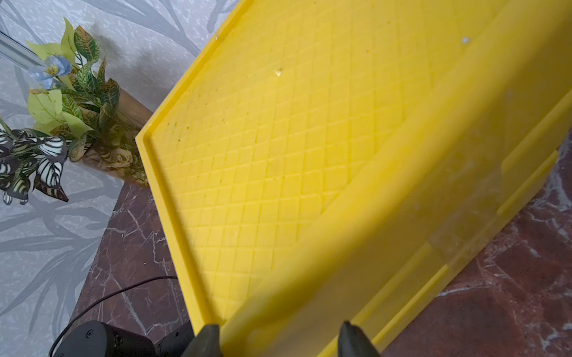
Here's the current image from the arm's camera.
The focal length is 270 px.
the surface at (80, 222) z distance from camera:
68.5 centimeters
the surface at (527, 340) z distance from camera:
21.5 centimeters
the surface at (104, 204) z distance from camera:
73.3 centimeters
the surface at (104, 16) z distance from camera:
48.8 centimeters
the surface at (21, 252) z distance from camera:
58.8 centimeters
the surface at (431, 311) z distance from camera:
25.4 centimeters
